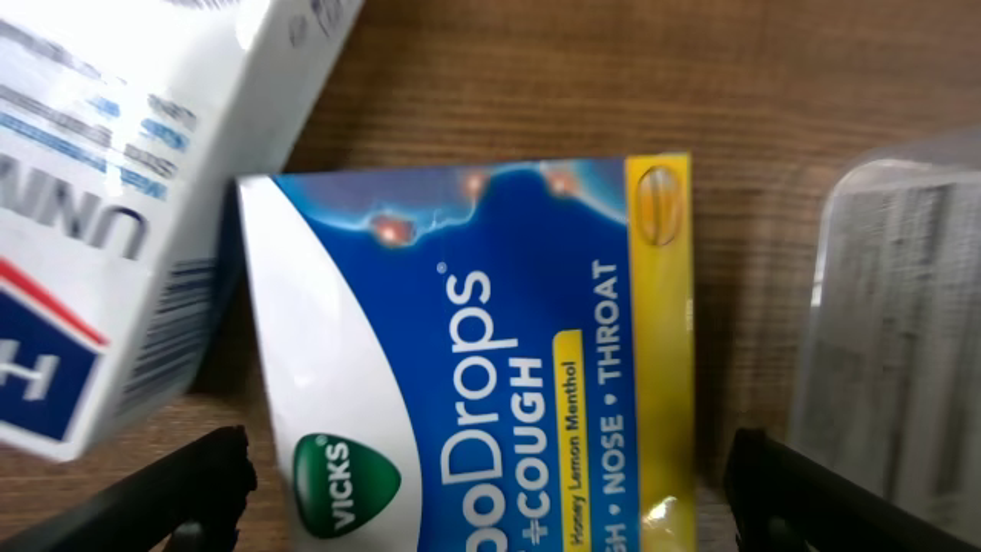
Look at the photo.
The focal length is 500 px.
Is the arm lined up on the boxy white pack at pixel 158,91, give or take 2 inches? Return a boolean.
False
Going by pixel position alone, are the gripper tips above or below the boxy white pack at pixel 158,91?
Below
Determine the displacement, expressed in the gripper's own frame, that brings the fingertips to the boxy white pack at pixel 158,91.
Left 1.9 inches, up 2.6 inches and forward 0.2 inches
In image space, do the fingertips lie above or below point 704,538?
Above
